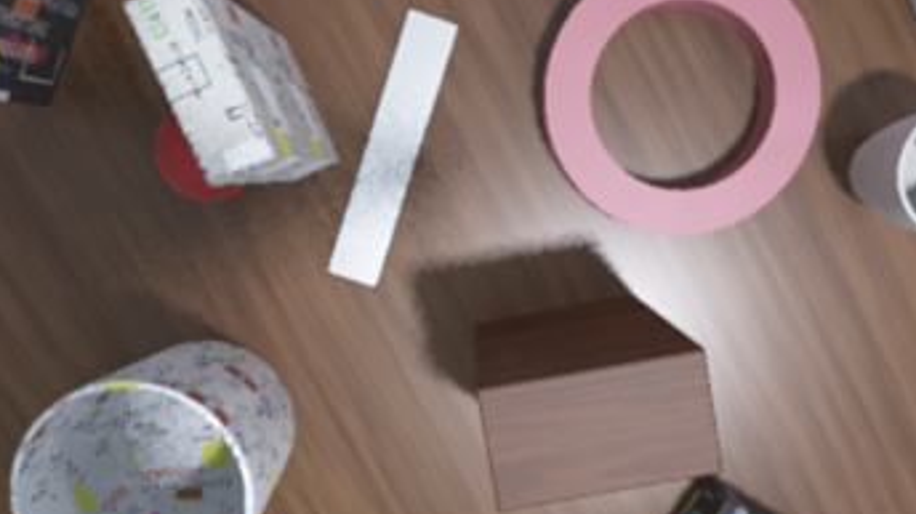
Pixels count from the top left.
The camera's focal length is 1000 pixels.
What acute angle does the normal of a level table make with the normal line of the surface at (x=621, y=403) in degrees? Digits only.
0

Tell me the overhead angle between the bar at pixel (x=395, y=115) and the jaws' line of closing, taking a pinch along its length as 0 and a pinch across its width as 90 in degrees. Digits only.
72

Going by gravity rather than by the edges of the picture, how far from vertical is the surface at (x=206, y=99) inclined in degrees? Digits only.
90

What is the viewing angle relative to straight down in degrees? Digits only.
5

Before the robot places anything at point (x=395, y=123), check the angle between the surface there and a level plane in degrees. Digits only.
0

